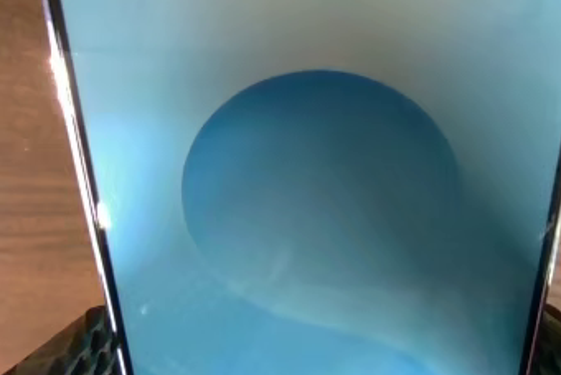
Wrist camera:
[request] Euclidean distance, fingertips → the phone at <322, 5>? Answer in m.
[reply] Something like 0.058 m.
